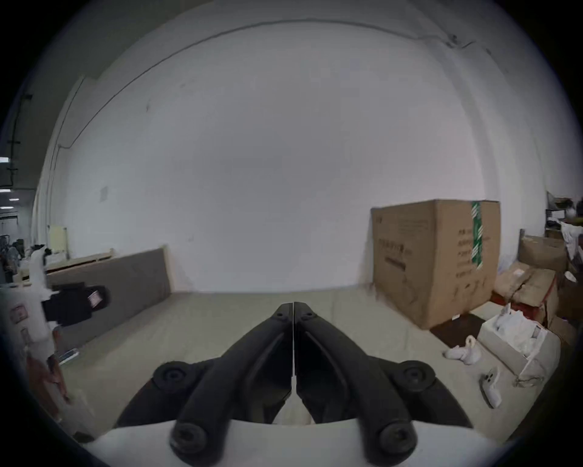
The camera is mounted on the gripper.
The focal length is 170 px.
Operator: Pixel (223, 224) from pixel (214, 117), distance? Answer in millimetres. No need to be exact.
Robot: 835
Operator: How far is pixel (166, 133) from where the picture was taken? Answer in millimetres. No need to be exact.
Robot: 1074
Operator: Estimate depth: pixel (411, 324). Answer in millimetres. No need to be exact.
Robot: 532
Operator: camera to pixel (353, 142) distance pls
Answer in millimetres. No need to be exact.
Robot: 1007
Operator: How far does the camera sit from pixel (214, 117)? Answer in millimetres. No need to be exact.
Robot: 1043
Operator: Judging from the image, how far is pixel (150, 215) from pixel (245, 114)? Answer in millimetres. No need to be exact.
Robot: 1116
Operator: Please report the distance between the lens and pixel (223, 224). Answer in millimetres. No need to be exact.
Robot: 1101
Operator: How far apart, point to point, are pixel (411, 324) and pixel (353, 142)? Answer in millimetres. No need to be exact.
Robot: 1097
